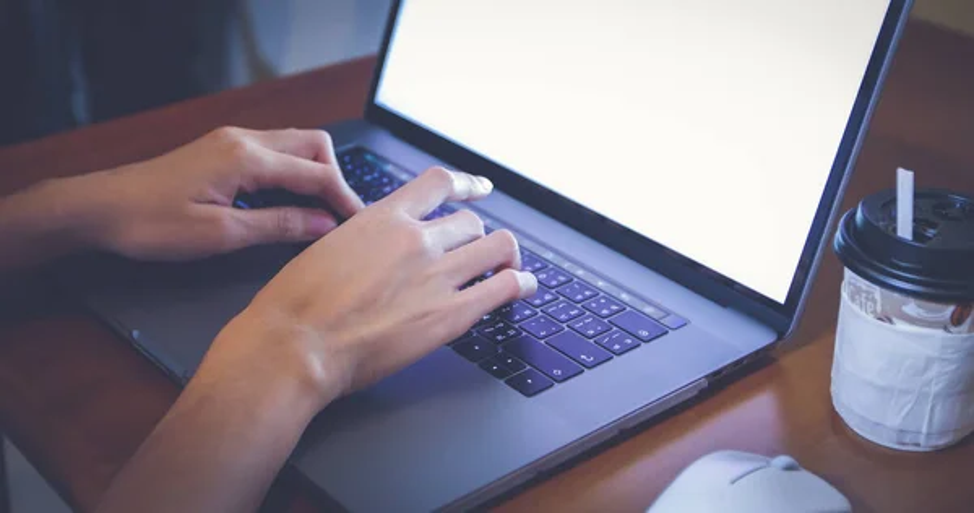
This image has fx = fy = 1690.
1. Could you estimate how far the surface at (x=651, y=195) is from the camera? [cm]
It's 92.2 cm away.
2. Could you estimate how far the laptop keyboard is from the camera? [cm]
It's 87.2 cm away.
3. Could you estimate how far the white straw is from the camera? [cm]
It's 79.2 cm away.
